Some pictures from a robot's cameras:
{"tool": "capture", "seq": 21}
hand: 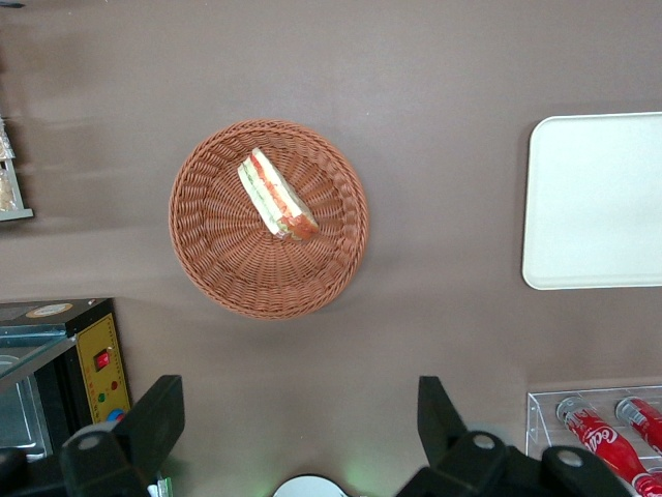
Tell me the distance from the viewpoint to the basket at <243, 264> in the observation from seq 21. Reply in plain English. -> The depth is 25.1 in.
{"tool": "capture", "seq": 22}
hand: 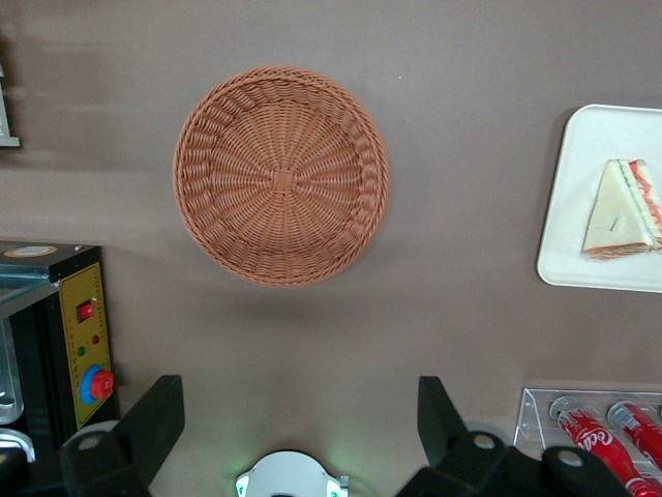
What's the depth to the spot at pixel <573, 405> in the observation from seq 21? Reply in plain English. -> Somewhere near 26.4 in.
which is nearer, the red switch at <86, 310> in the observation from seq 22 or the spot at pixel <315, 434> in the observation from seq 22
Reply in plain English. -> The nearer one is the red switch at <86, 310> in the observation from seq 22.
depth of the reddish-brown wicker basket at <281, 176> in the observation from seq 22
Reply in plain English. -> Around 22.6 in.
